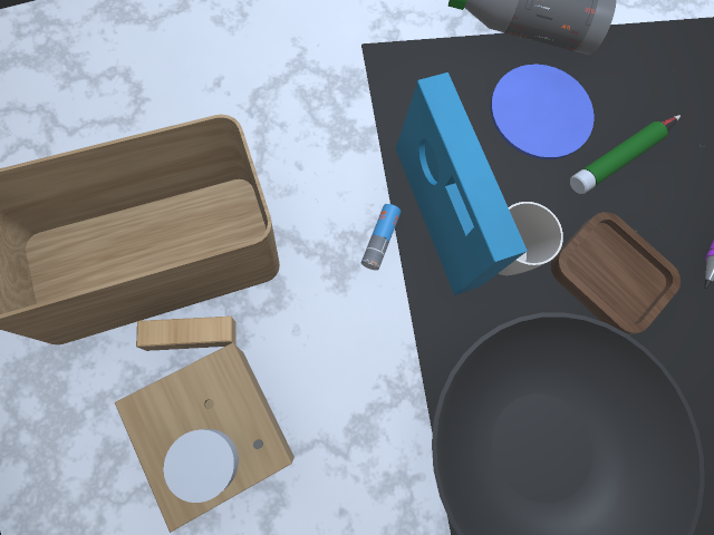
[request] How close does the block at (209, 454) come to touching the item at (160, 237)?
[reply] Approximately 45 mm
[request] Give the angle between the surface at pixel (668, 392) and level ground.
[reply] Approximately 66°
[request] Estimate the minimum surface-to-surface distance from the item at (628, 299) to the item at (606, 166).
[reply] Approximately 20 mm
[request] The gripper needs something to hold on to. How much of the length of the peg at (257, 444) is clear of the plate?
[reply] Approximately 8 mm
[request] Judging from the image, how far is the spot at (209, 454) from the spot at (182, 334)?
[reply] Approximately 94 mm
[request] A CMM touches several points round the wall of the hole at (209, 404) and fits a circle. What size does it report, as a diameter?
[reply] Approximately 6 mm
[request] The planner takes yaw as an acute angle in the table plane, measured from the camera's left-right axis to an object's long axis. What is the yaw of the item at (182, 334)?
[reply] Approximately 4°
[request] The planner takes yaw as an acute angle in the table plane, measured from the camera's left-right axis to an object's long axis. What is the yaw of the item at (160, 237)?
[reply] Approximately 19°
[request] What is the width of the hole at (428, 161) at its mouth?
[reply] Approximately 32 mm
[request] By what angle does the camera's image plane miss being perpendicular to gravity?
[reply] Approximately 16°
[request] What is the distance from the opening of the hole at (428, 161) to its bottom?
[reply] Approximately 4 mm
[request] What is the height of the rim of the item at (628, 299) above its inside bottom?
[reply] Approximately 8 mm
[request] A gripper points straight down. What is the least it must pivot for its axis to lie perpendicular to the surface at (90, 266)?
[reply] Approximately 0°
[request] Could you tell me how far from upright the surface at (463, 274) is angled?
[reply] Approximately 0°
